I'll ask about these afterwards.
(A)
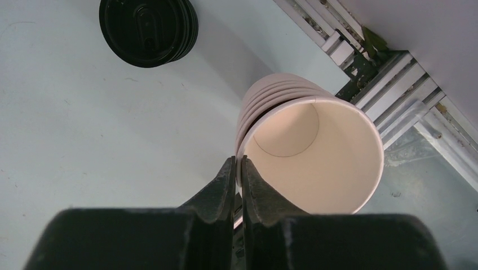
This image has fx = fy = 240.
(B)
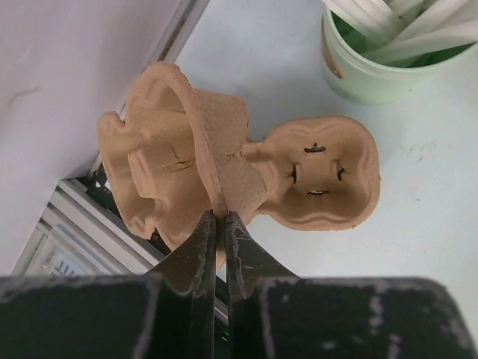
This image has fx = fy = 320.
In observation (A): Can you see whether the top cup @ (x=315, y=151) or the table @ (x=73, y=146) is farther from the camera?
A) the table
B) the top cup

A)

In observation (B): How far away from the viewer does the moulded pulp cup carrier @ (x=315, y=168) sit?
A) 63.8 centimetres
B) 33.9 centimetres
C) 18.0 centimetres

B)

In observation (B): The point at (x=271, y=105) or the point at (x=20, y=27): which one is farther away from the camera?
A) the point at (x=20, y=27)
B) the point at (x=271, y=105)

B)

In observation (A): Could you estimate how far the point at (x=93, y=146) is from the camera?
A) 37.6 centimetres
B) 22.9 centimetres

A)

